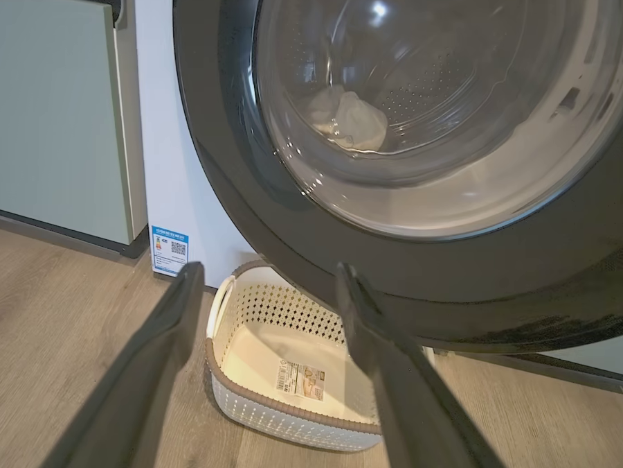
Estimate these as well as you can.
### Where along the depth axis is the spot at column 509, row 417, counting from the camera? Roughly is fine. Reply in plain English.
The picture puts the spot at column 509, row 417 at a depth of 64 cm.

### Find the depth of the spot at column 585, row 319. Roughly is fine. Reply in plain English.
The distance from the camera to the spot at column 585, row 319 is 27 cm.

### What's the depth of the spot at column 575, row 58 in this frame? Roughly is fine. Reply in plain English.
The spot at column 575, row 58 is at a depth of 36 cm.

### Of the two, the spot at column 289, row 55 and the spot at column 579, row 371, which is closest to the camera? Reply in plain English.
In this photo, of the spot at column 289, row 55 and the spot at column 579, row 371, the one closer to the camera is the spot at column 289, row 55.

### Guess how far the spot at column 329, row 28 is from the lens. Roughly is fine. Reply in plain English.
The scene depth at the spot at column 329, row 28 is 37 cm.

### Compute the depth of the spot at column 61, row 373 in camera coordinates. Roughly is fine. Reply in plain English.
The distance between the lens and the spot at column 61, row 373 is 50 cm.

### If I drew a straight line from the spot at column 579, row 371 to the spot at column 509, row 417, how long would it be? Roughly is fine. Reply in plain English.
The direct distance between the spot at column 579, row 371 and the spot at column 509, row 417 works out to 20 cm.

